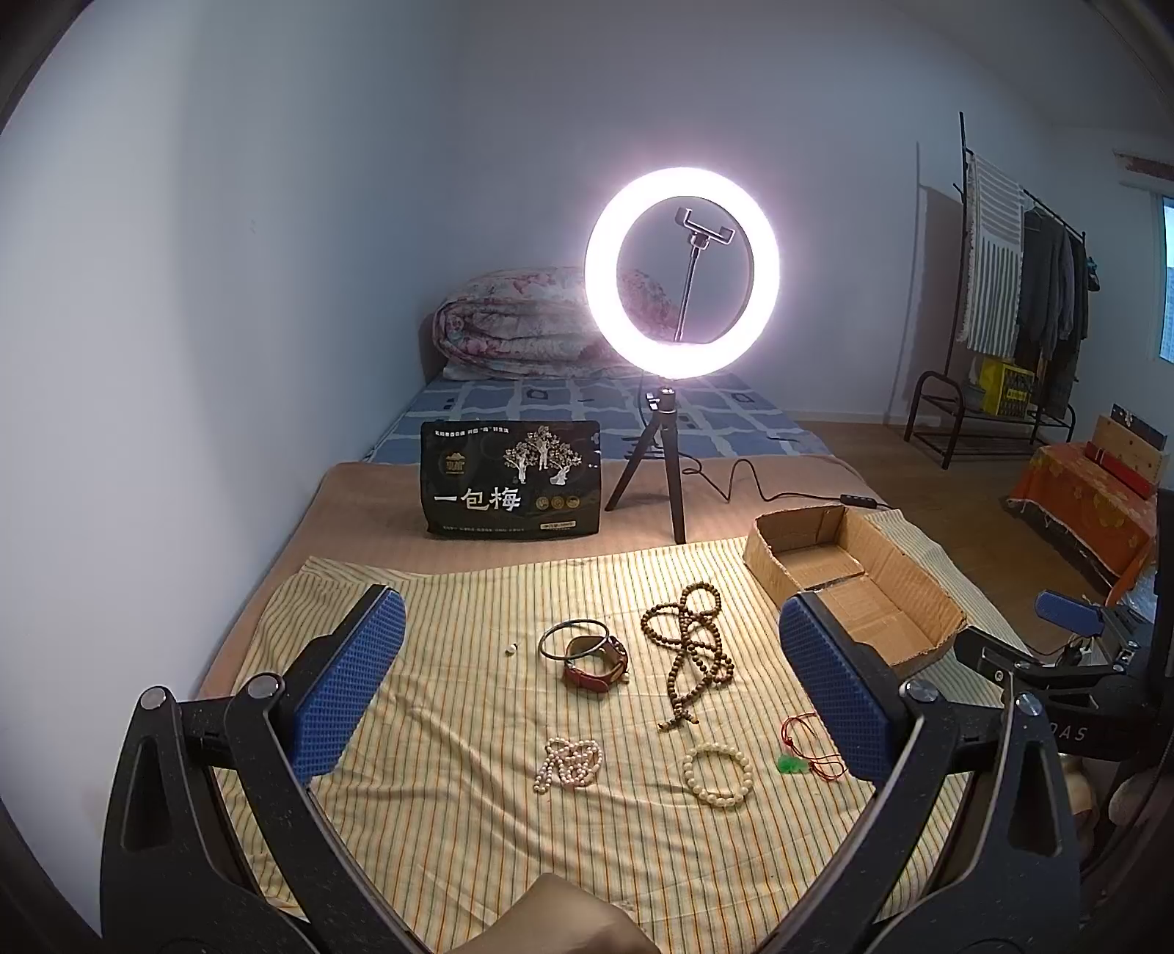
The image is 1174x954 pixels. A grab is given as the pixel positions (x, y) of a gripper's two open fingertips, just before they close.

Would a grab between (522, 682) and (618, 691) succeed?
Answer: No

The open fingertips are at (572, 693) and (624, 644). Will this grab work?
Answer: Yes

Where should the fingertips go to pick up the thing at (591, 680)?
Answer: [[545, 660], [637, 665]]

